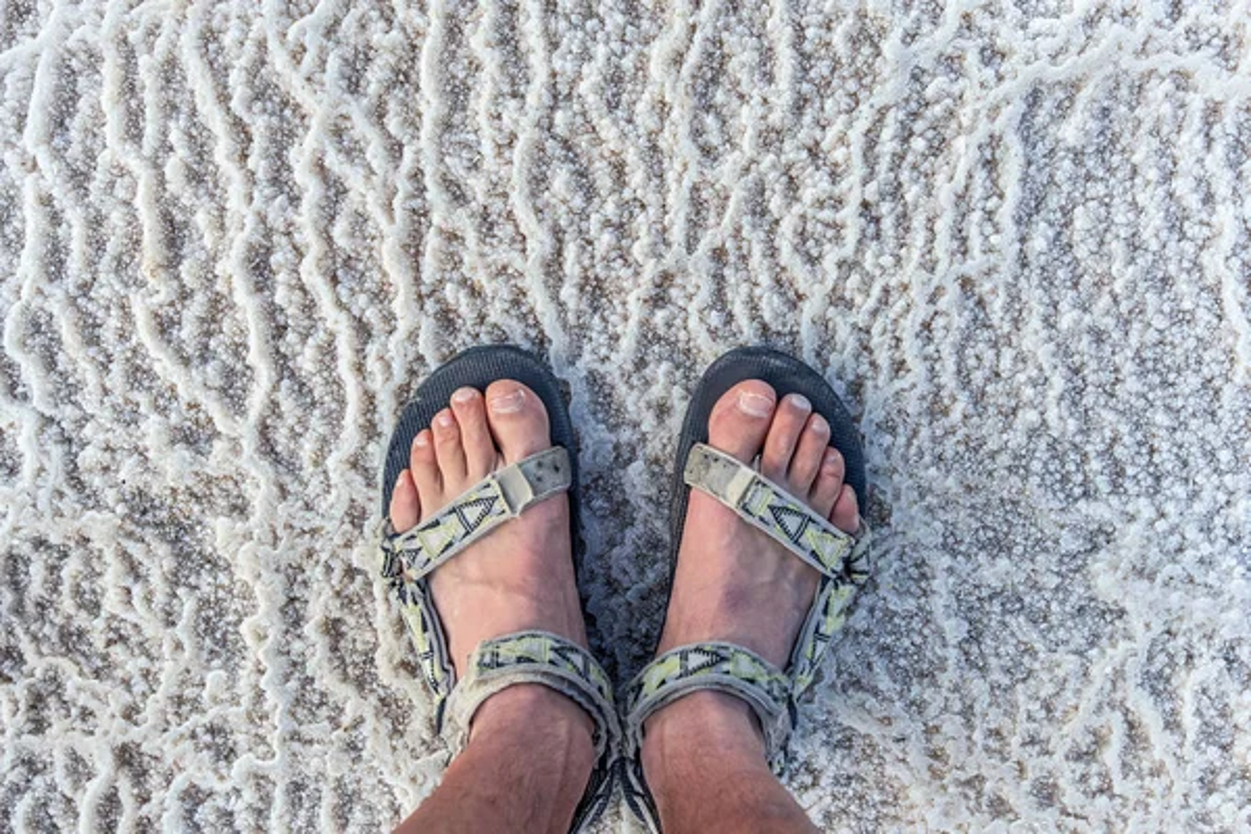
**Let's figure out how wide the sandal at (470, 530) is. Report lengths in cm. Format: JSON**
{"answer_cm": 10.5}

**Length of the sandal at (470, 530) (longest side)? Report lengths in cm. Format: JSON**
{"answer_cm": 26.5}

